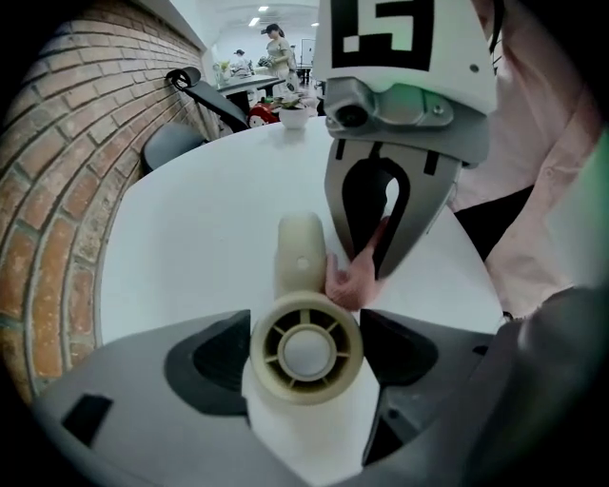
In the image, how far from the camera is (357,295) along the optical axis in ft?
0.272

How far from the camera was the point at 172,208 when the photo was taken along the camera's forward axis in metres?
0.164

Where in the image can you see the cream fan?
(305, 350)

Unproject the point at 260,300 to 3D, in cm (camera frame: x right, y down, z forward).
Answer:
(-3.9, 5.1, 11.8)

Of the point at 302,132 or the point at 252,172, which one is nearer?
the point at 252,172

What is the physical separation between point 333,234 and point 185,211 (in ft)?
0.646

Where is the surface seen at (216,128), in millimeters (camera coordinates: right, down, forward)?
(-1041, -1341, 1271)

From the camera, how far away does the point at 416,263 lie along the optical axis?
133mm

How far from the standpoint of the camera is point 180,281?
0.400ft

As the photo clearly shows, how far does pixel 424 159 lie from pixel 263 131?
0.309 m

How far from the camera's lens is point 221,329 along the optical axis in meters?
0.057

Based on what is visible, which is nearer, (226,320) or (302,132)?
(226,320)

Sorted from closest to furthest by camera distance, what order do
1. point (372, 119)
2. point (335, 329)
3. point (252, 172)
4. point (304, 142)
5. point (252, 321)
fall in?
point (372, 119) < point (335, 329) < point (252, 321) < point (252, 172) < point (304, 142)

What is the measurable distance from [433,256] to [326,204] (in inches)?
5.71

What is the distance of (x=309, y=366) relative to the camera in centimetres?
6.6

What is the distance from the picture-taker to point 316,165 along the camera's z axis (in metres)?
0.197

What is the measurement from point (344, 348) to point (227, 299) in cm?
10.5

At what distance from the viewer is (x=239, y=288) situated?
0.400ft
